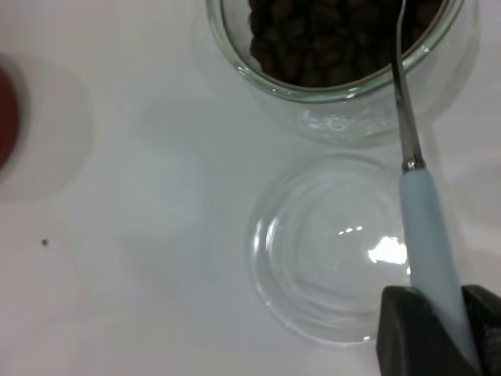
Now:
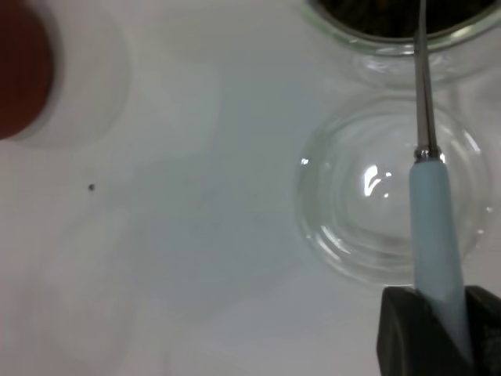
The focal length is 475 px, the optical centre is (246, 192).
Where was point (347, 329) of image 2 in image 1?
out of view
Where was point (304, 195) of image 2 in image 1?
[258, 254]
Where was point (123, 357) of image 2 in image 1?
out of view
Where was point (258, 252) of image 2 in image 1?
[214, 316]
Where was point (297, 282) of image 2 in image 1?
[254, 346]
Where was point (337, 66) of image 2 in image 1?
[282, 130]
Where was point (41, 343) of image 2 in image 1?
out of view
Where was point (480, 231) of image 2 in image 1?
hidden
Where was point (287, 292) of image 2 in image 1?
[244, 358]
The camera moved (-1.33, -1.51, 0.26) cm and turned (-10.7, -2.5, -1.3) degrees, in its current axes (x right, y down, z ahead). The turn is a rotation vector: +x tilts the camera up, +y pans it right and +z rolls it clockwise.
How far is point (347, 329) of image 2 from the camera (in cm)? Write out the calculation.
Match in image 1: out of view, so can't triangulate
Depth by eye ≈ 24.1 cm
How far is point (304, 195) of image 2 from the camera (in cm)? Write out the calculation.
Match in image 1: (258, 254)
Lens distortion: small
Corrected for the turn = (258, 254) rotated by (10.7, 2.5, 1.3) degrees = (278, 165)
Shift in y = 165 − 195 = -30 px
Pixels from centre = 165 − 192 = -27 px
Depth = (focal length × move down − pixels from centre × move ahead) / shift = (475 × (-1.51) − (-27) × 0.26) / (-30) = (-717.25 − (-7.02)) / (-30) = -710.23 / (-30) = 23.7 cm
